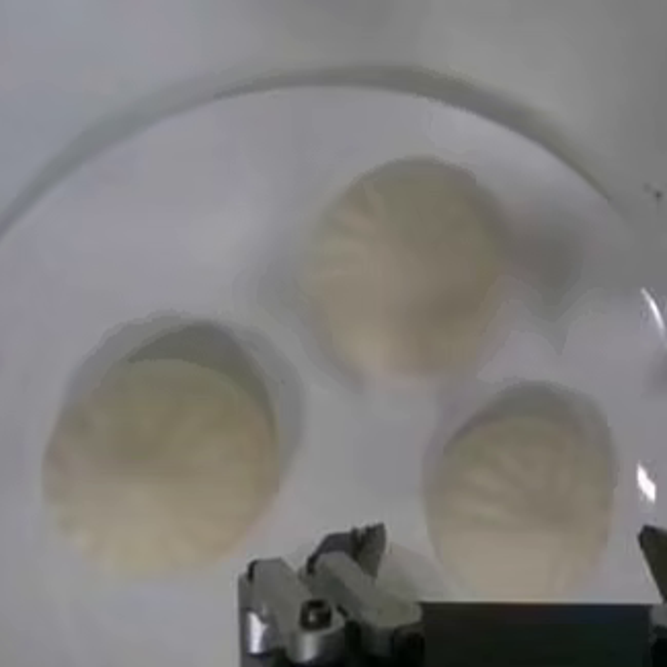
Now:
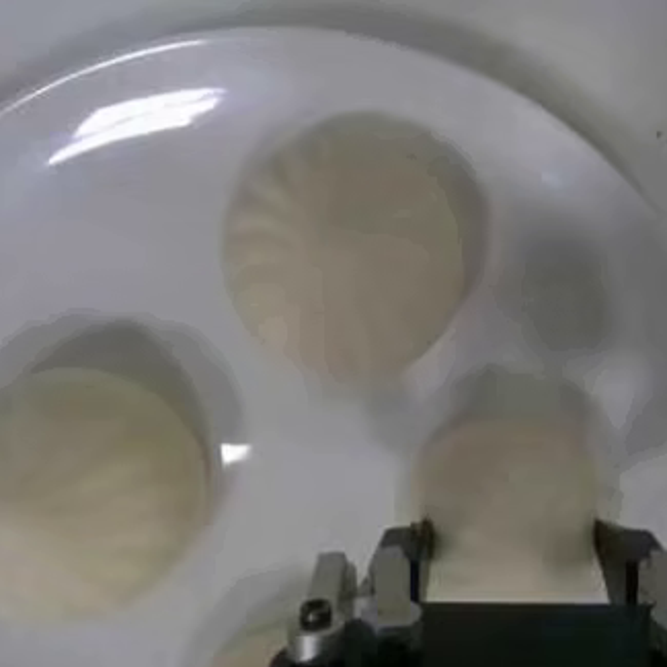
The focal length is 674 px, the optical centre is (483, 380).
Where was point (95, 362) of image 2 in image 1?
[180, 357]
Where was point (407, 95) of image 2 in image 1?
[453, 147]
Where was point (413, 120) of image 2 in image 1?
[457, 167]
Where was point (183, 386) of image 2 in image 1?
[254, 380]
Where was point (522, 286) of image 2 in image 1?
[538, 306]
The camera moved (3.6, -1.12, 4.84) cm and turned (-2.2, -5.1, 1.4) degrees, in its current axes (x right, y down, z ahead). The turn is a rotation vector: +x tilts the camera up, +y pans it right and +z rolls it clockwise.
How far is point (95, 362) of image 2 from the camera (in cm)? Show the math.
Match in image 1: (180, 357)
Lens distortion: small
Corrected for the turn = (180, 357) rotated by (2.2, 5.1, -1.4) degrees = (248, 339)
Shift in x = 248 - 95 = 153 px
Pixels from centre = 248 - 483 = -235 px
Depth = (focal length * move right - pixels from centre * move ahead) / shift = (674 * 3.6 - (-235) * 4.84) / 153 = (2426.4 - (-1137.4)) / 153 = 3563.8 / 153 = 23.3 cm
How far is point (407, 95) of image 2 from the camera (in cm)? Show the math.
Match in image 1: (453, 147)
Lens distortion: small
Corrected for the turn = (453, 147) rotated by (2.2, 5.1, -1.4) degrees = (507, 118)
Shift in x = 507 - 407 = 100 px
Pixels from centre = 507 - 483 = 24 px
Depth = (focal length * move right - pixels from centre * move ahead) / shift = (674 * 3.6 - 24 * 4.84) / 100 = (2426.4 - 116.16) / 100 = 2310.24 / 100 = 23.1 cm
